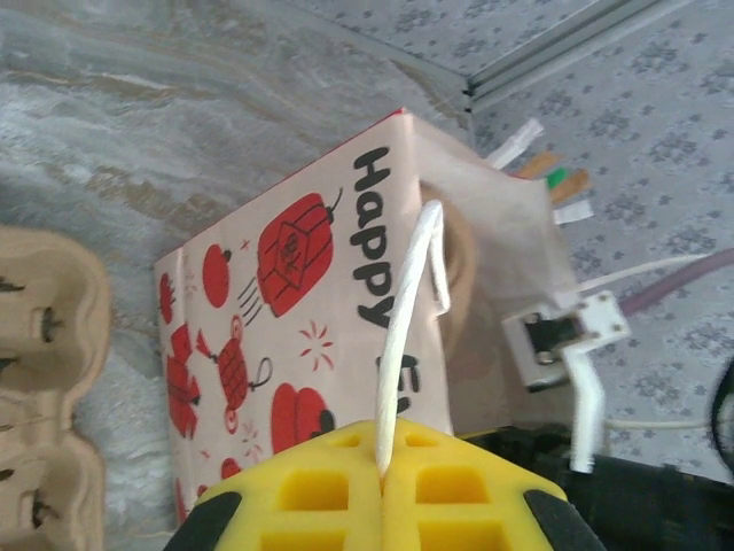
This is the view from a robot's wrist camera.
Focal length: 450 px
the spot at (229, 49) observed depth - 42 centimeters.
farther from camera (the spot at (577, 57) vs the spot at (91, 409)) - The spot at (577, 57).
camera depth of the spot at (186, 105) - 39 centimeters.
